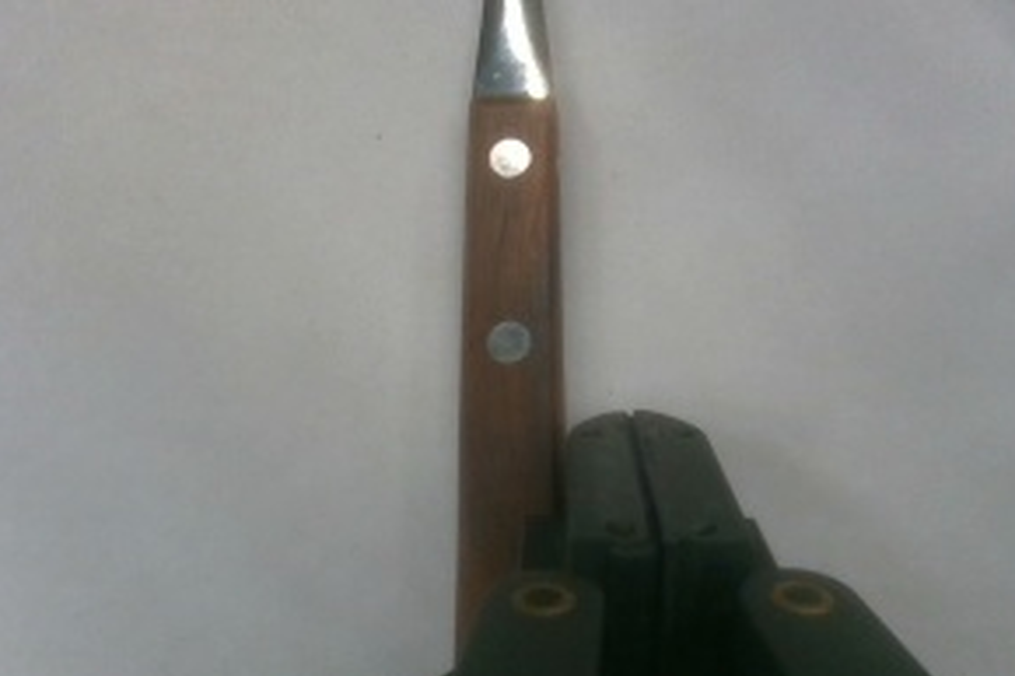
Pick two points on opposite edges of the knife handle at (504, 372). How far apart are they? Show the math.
True size ≈ 1.2 cm
Edge pixels: (464, 372), (562, 374)
Size in the image = √((562 - 464)² + (374 - 372)²) = 98 px
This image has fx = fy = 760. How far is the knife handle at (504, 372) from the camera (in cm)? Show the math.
Depth = focal length · true size / size in the image = 760 · 1.2 / 98 = 9.3 cm
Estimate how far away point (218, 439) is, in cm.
11.6
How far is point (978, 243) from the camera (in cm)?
11.5
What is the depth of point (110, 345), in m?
0.119
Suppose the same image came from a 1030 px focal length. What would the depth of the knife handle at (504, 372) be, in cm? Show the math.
Depth = focal length · true size / size in the image = 1030 · 1.2 / 98 = 12.6 cm
